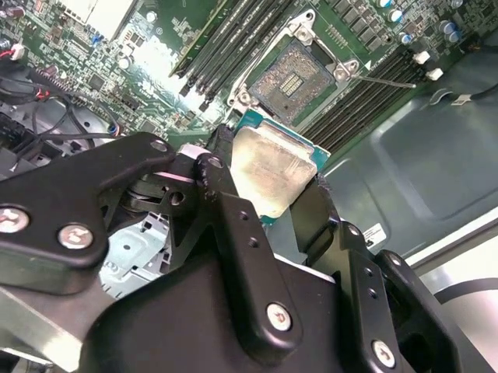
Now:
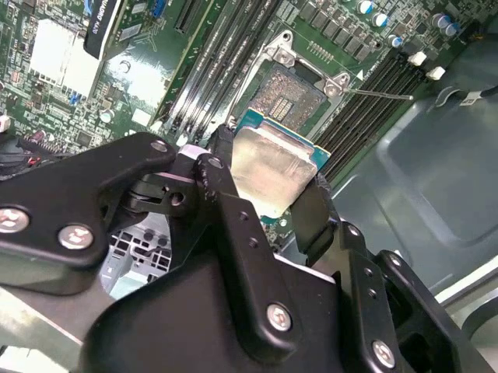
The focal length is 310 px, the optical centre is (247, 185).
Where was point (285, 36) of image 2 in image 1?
[308, 15]
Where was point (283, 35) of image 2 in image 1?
[306, 14]
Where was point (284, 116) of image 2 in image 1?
[293, 92]
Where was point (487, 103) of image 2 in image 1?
[475, 105]
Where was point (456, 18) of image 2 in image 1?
[460, 27]
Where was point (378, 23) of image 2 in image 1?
[393, 19]
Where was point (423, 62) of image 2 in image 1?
[426, 61]
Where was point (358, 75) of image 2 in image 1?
[366, 65]
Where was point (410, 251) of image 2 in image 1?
[390, 224]
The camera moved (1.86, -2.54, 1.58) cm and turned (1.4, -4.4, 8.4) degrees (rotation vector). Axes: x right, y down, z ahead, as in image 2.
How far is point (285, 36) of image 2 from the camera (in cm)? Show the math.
In image 1: (308, 15)
Lens distortion: small
Without the rotation = (308, 15) rotated by (-1.4, 4.4, -8.4) degrees = (307, 13)
Shift in y = 13 - 36 = -23 px
Pixels from centre = 13 - 185 = -172 px
Depth = (focal length * move down - pixels from centre * move ahead) / shift = (310 * (-2.54) - (-172) * 1.58) / (-23) = (-787.4 - (-271.76)) / (-23) = -515.64 / (-23) = 22.4 cm
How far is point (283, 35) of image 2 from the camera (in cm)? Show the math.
In image 1: (306, 14)
Lens distortion: small
Without the rotation = (306, 14) rotated by (-1.4, 4.4, -8.4) degrees = (305, 13)
Shift in x = 305 - 283 = 22 px
Pixels from centre = 305 - 247 = 58 px
Depth = (focal length * move right - pixels from centre * move ahead) / shift = (310 * 1.86 - 58 * 1.58) / 22 = (576.6 - 91.64) / 22 = 484.96 / 22 = 22.0 cm
